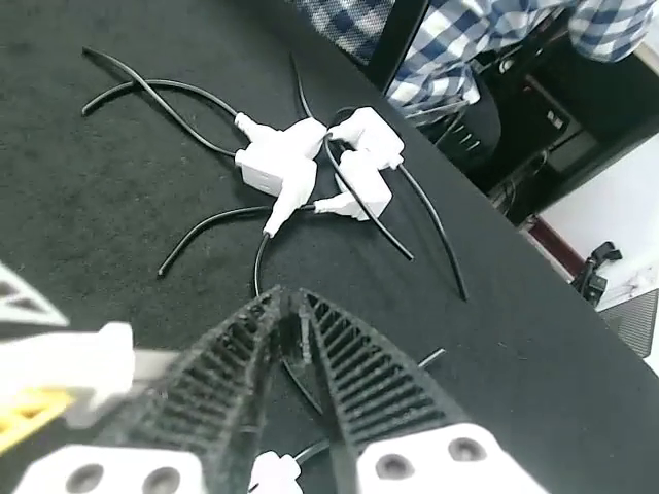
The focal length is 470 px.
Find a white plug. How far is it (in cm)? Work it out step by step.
Position in the image: (367, 131)
Edges: (348, 119), (396, 167)
Size in pixels = √((396 − 348)² + (167 − 119)²) = 68 px
Physical size ≈ 5.6 cm
Depth = focal length × physical size / size in pixels = 470 × 5.6 / 68 = 38.7 cm
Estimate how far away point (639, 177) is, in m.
1.308
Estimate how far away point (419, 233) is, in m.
0.381
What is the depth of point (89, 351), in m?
0.087
